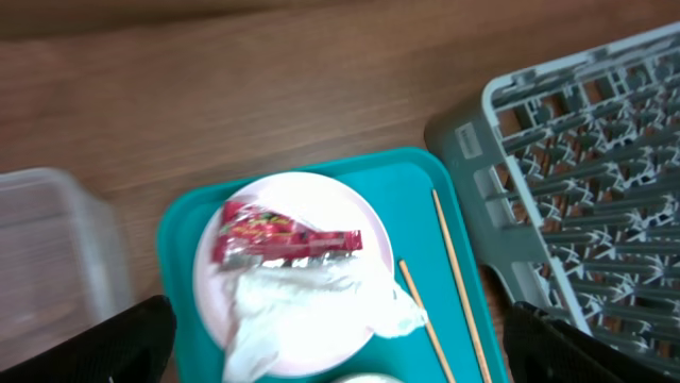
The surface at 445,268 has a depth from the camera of 37 centimetres.
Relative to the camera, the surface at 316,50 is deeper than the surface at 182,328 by 8 centimetres.
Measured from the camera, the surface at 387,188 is 37 centimetres away.
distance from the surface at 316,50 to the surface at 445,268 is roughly 28 centimetres
